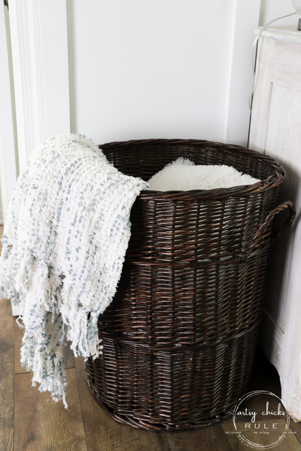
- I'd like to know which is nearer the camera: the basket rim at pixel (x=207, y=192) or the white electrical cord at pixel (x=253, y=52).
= basket rim
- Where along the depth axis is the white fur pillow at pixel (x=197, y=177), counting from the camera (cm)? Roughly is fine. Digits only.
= 181
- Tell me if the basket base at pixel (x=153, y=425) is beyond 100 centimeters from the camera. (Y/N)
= Y
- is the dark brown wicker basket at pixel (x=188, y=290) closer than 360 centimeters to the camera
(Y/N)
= Y
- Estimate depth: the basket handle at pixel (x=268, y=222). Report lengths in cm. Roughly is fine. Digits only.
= 158
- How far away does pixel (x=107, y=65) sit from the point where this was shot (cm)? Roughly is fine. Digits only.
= 190
